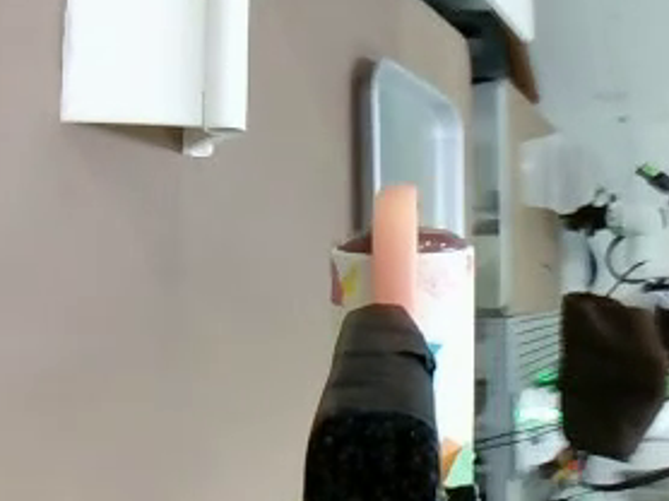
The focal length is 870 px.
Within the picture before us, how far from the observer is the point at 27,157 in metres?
0.475

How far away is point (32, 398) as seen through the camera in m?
0.472

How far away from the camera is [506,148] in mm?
2286

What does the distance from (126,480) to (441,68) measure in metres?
0.790

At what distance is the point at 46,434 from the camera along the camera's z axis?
18.97 inches

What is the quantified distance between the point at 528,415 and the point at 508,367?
0.135m

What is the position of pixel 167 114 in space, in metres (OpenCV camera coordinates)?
(-0.100, -0.082, 0.515)

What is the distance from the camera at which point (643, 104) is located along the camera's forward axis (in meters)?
3.775

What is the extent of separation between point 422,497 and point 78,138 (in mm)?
444

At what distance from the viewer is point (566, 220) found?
284.0 cm

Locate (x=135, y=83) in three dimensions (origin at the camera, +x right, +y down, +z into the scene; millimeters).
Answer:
(-119, -101, 510)

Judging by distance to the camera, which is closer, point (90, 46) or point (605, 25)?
point (90, 46)

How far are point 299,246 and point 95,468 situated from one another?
31.5 cm

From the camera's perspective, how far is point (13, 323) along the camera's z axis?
1.515 feet

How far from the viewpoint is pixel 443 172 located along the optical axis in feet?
3.739

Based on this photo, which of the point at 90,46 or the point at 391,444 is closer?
the point at 391,444

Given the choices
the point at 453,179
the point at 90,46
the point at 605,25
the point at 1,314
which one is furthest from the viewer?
the point at 605,25
